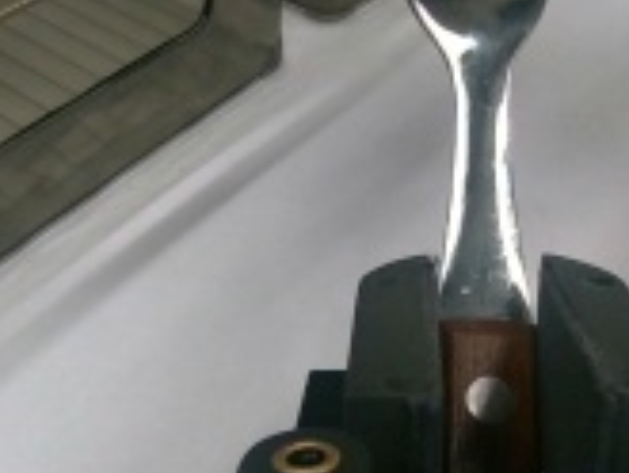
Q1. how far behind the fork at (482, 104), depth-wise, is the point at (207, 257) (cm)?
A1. 11.5 cm

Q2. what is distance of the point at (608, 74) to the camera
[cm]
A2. 27.8 cm

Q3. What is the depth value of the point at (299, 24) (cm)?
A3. 29.8 cm

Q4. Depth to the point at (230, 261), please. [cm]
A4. 22.4 cm

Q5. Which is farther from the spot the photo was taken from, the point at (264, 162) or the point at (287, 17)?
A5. The point at (287, 17)

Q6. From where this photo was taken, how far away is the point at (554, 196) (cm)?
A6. 23.9 cm

